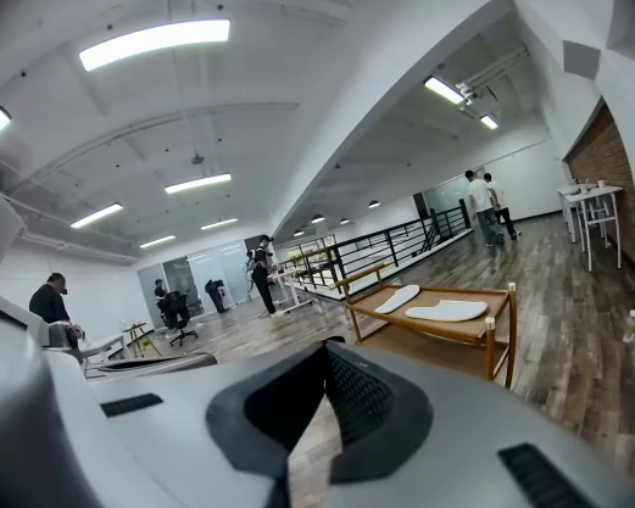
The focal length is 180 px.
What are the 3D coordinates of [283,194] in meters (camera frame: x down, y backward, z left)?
(-1.514, -4.527, 0.874)

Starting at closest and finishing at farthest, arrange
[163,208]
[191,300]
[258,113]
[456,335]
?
1. [456,335]
2. [258,113]
3. [163,208]
4. [191,300]

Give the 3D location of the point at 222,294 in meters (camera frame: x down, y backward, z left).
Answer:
(1.350, -5.800, 3.208)

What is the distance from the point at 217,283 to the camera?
5723 millimetres

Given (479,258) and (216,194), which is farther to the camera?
(216,194)

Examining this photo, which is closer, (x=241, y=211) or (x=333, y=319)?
(x=333, y=319)

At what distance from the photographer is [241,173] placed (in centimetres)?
436.9

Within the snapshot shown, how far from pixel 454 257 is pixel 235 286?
20.636ft

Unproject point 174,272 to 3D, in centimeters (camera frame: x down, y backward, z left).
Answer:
(62.8, -552.2, 494.0)

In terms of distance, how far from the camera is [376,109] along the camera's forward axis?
1.449 metres

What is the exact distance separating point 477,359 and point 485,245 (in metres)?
4.183

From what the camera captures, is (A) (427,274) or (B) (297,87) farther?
(A) (427,274)

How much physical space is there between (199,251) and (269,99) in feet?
17.238

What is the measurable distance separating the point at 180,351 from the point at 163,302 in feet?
3.484

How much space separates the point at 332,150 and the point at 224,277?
5.380m

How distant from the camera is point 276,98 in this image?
7.534 feet

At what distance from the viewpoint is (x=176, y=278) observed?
5.530m

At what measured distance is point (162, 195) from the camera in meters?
3.988

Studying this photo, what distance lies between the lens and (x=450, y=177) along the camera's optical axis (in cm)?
464.4

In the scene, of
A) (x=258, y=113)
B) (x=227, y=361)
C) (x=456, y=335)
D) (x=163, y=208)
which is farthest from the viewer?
(x=163, y=208)

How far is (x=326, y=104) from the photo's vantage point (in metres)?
2.008

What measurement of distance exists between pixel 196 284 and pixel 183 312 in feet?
8.941

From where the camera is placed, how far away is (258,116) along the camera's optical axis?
2.641 m
